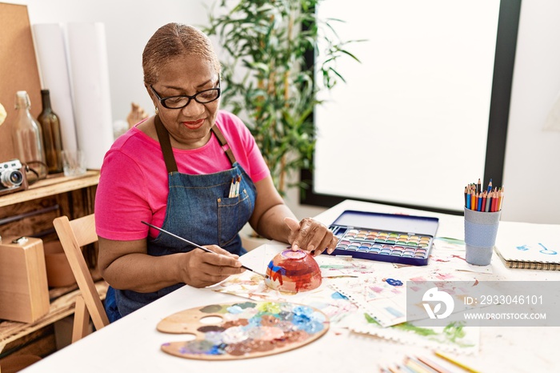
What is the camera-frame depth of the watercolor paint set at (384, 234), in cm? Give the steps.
Edge pixels: (329, 228), (434, 237)
Actual span parallel to the image plane: about 30.8 cm
Span in the image = sqrt((434 - 329)^2 + (237 - 228)^2) = 105 px
Focal length: about 490 px
Depth = focal length * actual span / span in the image = 490 * 30.8 / 105 = 143.7 cm
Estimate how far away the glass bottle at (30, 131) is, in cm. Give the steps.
Edge pixels: (18, 90), (31, 183)
Actual span parallel to the image plane: about 34.7 cm
Span in the image = sqrt((31 - 18)^2 + (183 - 90)^2) = 94 px
Depth = focal length * actual span / span in the image = 490 * 34.7 / 94 = 180.9 cm
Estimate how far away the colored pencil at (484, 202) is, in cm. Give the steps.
Edge pixels: (485, 190), (483, 211)
Actual span parallel to the image plane: about 5.2 cm
Span in the image = sqrt((485 - 483)^2 + (211 - 190)^2) = 21 px
Depth = focal length * actual span / span in the image = 490 * 5.2 / 21 = 121.3 cm
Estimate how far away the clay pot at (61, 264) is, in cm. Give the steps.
Edge pixels: (56, 240), (62, 287)
Actual span parallel to the image plane: about 18.4 cm
Span in the image = sqrt((62 - 56)^2 + (287 - 240)^2) = 47 px
Depth = focal length * actual span / span in the image = 490 * 18.4 / 47 = 191.8 cm
